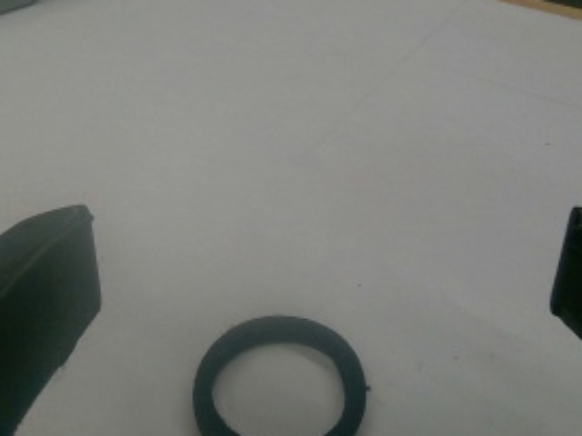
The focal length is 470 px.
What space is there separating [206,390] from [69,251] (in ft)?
0.225

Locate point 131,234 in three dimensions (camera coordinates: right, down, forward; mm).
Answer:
(-58, 6, 170)

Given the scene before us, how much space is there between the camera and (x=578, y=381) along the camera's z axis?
140 millimetres

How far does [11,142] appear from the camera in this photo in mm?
205

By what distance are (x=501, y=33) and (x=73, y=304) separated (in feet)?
1.152

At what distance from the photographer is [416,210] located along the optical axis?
19.0 centimetres

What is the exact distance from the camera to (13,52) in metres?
0.267

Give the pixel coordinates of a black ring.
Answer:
(279,387)

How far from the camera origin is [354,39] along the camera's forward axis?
30.9cm

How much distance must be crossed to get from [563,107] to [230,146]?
190mm

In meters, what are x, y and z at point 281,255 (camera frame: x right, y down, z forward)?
(-0.004, 0.013, 0.168)

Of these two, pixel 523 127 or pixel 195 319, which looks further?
pixel 523 127

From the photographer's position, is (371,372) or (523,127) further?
(523,127)

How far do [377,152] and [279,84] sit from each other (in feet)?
0.250

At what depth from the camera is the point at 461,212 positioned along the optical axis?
19.1 cm

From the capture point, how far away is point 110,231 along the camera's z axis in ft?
0.558

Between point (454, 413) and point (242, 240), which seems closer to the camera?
point (454, 413)

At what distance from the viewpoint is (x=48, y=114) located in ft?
0.730
